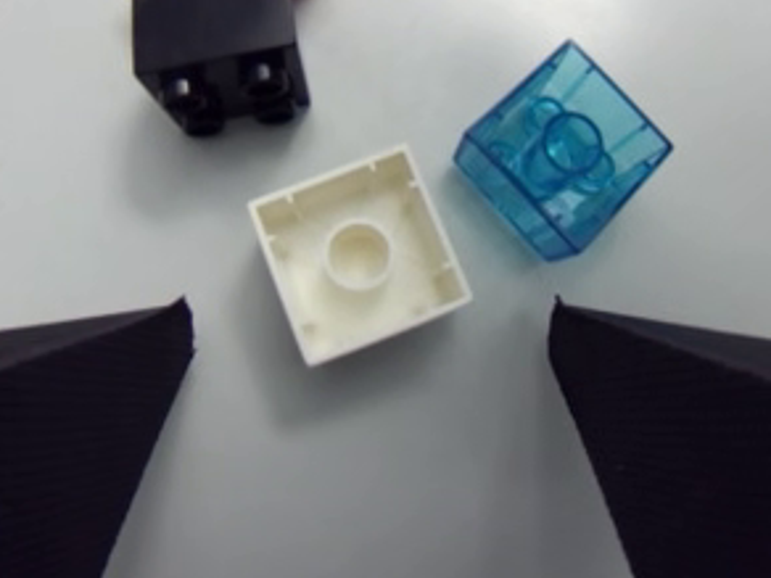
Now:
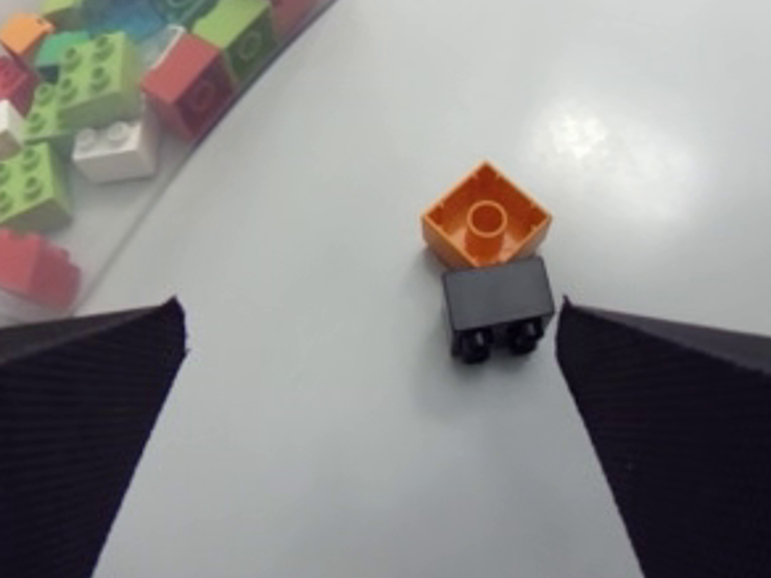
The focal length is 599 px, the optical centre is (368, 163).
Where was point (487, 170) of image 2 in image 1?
out of view
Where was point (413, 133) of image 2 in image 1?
out of view
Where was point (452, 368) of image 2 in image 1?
[183, 145]
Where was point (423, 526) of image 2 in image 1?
hidden
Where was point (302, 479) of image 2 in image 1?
out of view
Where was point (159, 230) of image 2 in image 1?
out of view
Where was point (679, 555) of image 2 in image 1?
on the gripper
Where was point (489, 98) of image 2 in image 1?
out of view
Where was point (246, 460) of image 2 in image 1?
out of view
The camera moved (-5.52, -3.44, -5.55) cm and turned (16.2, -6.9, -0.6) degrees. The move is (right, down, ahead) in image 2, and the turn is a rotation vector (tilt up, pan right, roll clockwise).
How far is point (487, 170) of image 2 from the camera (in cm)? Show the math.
Same point in image 1: out of view, so can't triangulate
Depth by eye ≈ 20.4 cm
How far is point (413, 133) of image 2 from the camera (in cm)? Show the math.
Same point in image 1: out of view, so can't triangulate
Depth by eye ≈ 24.2 cm
